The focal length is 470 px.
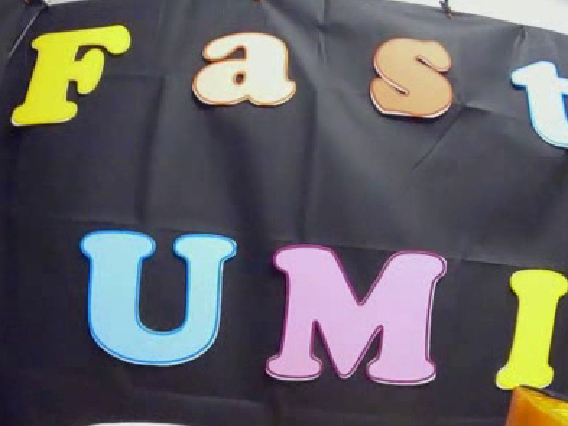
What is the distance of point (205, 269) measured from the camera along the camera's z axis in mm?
991

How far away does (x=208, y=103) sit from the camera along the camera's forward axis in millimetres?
1093

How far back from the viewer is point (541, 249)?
1.022 m

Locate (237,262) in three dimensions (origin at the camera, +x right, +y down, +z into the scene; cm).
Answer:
(-10.1, 12.1, 99.8)

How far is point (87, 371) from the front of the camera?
917 millimetres

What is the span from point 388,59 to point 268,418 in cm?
102.8

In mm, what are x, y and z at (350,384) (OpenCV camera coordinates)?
(150, 417, 927)

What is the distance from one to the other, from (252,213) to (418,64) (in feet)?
2.060

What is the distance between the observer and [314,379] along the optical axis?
36.55 inches

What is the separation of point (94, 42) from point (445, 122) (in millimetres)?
965

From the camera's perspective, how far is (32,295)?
96.1cm

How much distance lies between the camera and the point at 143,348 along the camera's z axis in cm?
93.5

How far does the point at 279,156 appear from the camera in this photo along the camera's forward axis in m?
1.058

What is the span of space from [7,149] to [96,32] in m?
0.451

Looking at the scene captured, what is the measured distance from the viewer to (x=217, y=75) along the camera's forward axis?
1114mm

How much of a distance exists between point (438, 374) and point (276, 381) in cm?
36.5

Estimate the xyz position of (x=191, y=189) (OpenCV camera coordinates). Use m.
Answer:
(-0.211, -0.063, 1.045)

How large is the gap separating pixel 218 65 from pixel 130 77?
0.232 meters
